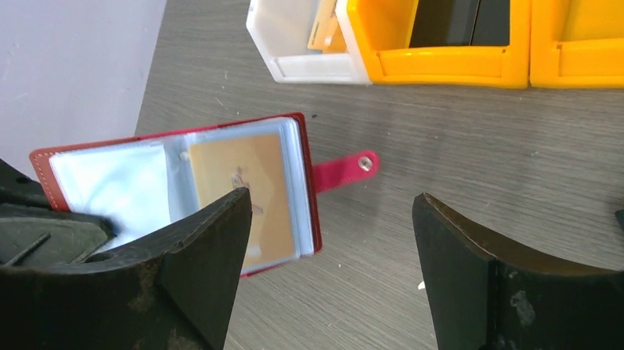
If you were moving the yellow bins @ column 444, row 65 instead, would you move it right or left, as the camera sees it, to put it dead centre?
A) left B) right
A
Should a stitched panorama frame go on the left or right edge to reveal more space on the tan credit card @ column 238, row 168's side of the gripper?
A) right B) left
B
